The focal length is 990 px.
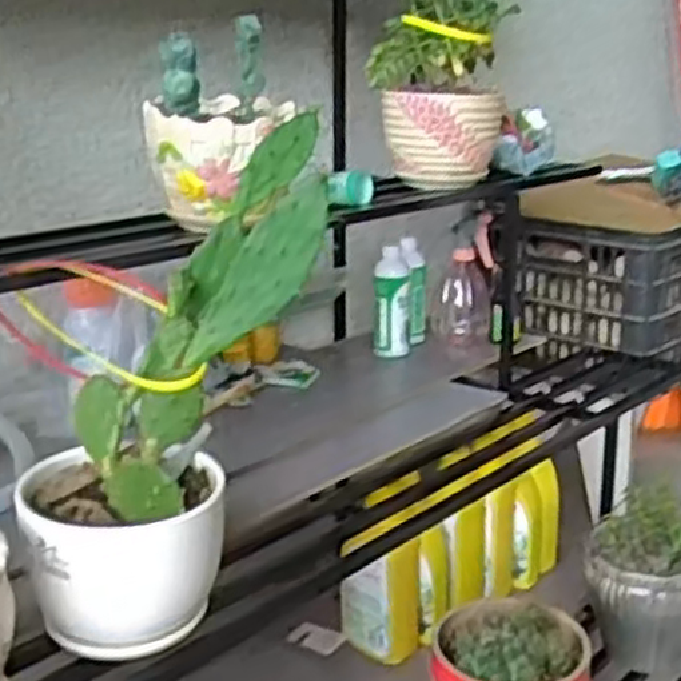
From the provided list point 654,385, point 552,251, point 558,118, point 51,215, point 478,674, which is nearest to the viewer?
point 478,674

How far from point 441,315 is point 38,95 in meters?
0.58

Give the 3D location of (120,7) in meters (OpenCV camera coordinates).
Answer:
(-0.239, -0.363, 1.080)

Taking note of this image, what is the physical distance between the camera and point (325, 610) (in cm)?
113.4

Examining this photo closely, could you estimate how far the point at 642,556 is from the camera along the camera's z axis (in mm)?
1032

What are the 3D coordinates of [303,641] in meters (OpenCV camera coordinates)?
(-0.040, 0.328, 1.097)

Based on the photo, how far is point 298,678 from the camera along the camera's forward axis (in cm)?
104.7

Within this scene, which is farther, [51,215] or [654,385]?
[654,385]

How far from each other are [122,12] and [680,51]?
1141 millimetres

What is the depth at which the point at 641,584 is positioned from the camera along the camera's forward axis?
0.99 metres

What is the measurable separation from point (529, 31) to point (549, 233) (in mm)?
490

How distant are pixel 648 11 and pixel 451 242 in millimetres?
774

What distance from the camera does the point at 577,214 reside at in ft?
4.89

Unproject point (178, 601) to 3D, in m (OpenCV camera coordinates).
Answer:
(-0.108, 0.174, 0.676)

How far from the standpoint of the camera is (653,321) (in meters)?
1.36

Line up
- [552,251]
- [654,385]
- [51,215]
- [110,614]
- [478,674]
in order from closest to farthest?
[110,614], [478,674], [51,215], [654,385], [552,251]

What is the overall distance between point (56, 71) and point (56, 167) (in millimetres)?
102

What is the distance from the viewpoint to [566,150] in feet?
5.85

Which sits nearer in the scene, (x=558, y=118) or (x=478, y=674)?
(x=478, y=674)

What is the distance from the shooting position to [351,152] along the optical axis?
1.32m

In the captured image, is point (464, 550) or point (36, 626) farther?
point (464, 550)

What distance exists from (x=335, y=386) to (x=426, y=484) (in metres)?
0.24

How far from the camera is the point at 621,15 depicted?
1746 mm
